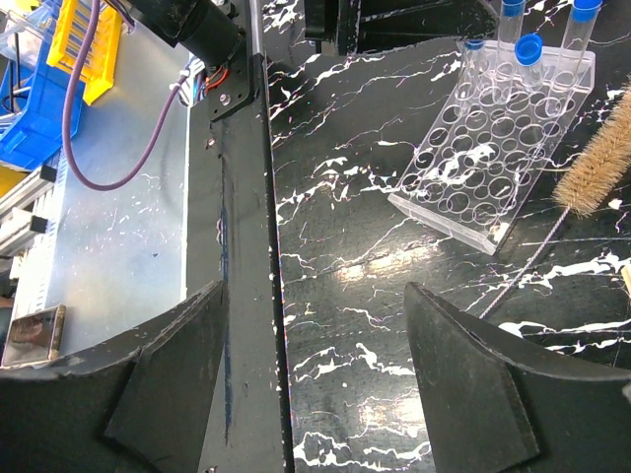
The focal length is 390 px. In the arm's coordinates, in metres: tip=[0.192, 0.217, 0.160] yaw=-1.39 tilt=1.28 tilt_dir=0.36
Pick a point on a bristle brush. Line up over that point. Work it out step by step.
Bristle brush: at (601, 165)
Where the gripper would land: (429, 331)
Gap right in the image: about 0.118 m
Gap up in the image: about 0.086 m
Image right, in the arm's axes = (cos(yaw), sin(yaw)) = (cos(-1.39), sin(-1.39)) = (0.180, -0.984)
Image up, in the arm's axes = (-sin(yaw), cos(yaw)) = (0.984, 0.180)
Move = gap right * image right + gap up * image up = 0.118 * (0.180, -0.984) + 0.086 * (0.984, 0.180) = (0.106, -0.101) m
Goal = tip + move = (0.192, 0.217) + (0.106, -0.101) = (0.298, 0.116) m
Distance to move = sqrt(0.106^2 + (-0.101)^2) = 0.146 m
Lined up before moving (within 0.02 m)? 0.146 >= 0.02, so no
